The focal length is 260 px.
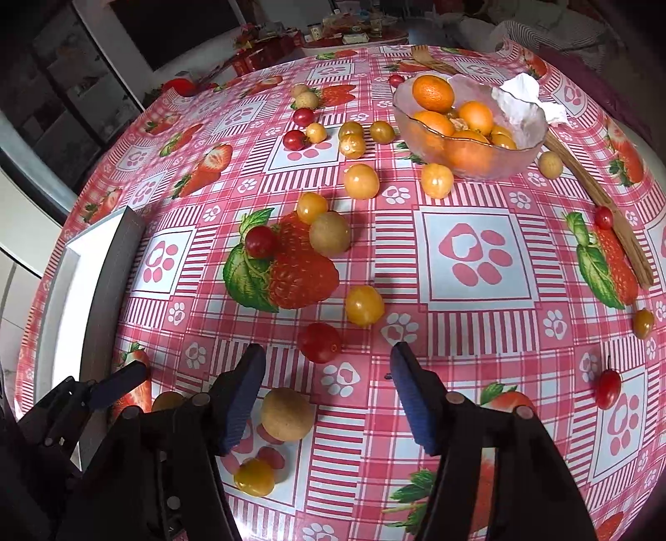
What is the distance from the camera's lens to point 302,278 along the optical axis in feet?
0.512

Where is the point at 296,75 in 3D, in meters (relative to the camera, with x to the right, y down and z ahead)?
(-0.052, -0.368, 0.338)

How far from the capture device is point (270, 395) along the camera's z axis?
0.111 meters

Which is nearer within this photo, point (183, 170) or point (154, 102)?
point (183, 170)

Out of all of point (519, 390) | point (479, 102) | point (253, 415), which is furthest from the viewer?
point (479, 102)

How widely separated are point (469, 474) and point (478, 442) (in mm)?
12

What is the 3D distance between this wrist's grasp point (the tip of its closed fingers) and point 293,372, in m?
0.022

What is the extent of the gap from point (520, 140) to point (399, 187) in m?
0.124

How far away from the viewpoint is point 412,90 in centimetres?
15.7

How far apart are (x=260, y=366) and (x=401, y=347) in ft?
0.204

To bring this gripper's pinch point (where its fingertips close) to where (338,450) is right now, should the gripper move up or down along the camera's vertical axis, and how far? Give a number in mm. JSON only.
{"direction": "down", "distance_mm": 47}

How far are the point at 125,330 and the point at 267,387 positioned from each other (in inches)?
6.19

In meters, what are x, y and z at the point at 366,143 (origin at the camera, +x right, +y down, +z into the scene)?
(0.035, -0.124, 0.200)

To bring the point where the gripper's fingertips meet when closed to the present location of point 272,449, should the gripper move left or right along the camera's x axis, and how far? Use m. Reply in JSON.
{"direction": "left", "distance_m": 0.030}

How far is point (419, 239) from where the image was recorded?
0.148 meters

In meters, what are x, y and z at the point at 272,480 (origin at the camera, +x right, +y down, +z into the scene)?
(-0.027, 0.099, 0.099)

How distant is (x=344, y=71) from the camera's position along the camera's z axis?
0.303 metres

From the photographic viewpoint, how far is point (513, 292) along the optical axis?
11.9 cm

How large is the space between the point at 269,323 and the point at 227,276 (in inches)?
2.04

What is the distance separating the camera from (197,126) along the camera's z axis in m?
0.337

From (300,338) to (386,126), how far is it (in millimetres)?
178

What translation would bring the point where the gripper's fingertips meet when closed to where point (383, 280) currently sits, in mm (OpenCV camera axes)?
(31, -39, 13)

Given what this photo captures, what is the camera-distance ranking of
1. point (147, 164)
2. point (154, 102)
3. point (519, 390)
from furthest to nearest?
1. point (154, 102)
2. point (147, 164)
3. point (519, 390)

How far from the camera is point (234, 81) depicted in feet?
1.372

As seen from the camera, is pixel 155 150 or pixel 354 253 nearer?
pixel 354 253

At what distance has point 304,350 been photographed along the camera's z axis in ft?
0.406

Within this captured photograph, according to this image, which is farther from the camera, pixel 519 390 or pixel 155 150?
pixel 155 150
